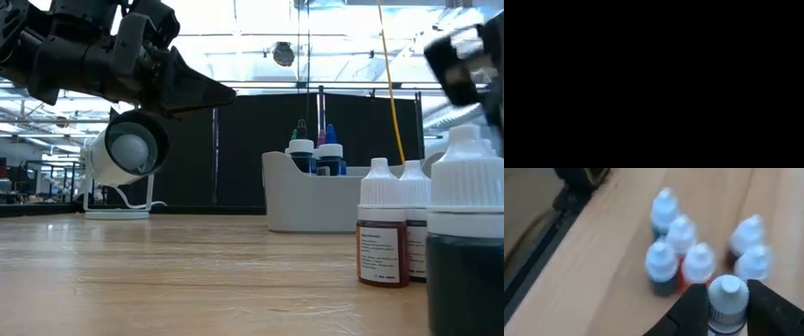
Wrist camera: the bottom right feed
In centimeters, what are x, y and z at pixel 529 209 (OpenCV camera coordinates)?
(-19.4, -6.9, 47.9)

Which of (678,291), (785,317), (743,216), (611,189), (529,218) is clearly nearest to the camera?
(785,317)

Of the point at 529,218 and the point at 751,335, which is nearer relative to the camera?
the point at 751,335

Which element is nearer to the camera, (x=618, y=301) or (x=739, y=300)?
(x=739, y=300)

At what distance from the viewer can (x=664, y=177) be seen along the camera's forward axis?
0.23 meters

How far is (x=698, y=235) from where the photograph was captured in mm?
201

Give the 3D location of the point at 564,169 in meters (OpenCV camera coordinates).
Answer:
(-0.061, -0.058, 0.207)

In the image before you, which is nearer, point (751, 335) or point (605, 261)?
point (751, 335)

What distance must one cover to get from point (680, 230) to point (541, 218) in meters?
0.38

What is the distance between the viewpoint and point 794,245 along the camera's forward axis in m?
0.19

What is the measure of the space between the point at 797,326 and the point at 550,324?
149 millimetres

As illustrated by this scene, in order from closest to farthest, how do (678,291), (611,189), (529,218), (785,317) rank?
1. (785,317)
2. (678,291)
3. (611,189)
4. (529,218)

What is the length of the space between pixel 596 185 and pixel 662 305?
0.347 ft

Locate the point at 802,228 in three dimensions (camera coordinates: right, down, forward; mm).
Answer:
(111, -18, 198)

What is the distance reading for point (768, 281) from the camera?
0.586ft

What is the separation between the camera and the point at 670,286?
16.8cm

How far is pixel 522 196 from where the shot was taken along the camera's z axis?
0.49 meters

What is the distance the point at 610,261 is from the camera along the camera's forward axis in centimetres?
19.6

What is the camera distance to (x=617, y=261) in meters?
0.20

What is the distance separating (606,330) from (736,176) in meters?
0.16

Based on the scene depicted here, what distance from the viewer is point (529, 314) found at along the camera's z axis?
0.18 metres

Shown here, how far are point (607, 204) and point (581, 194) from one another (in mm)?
21

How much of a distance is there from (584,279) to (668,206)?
74 millimetres
